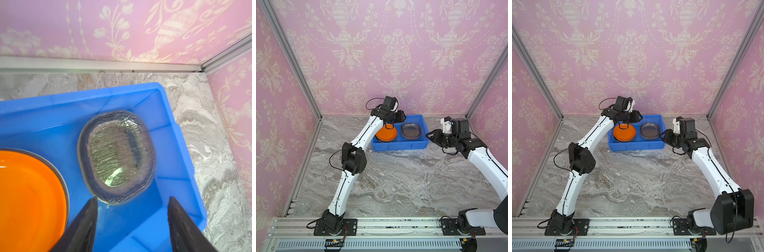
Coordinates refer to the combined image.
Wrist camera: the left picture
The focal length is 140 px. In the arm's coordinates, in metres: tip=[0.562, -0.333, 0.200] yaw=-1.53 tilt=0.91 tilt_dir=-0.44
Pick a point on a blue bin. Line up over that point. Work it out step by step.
Blue bin: pixel (63, 96)
Spot straight below the gripper: (78, 185)
Gap right in the image: about -0.045 m
Gap up in the image: about 0.099 m
Image right, in the arm's axes = (cos(yaw), sin(yaw)) = (cos(-1.53), sin(-1.53)) = (0.041, -0.999)
Image up, in the arm's axes = (-sin(yaw), cos(yaw)) = (0.999, 0.041)
Move = gap right * image right + gap up * image up = -0.045 * (0.041, -0.999) + 0.099 * (0.999, 0.041) = (0.097, 0.049) m
New position = tip + move = (0.562, -0.333) + (0.097, 0.049) = (0.659, -0.284) m
Distance to move = sqrt(0.097^2 + 0.049^2) = 0.109 m
Lined up to begin with (within 0.02 m)? 0.109 >= 0.02, so no
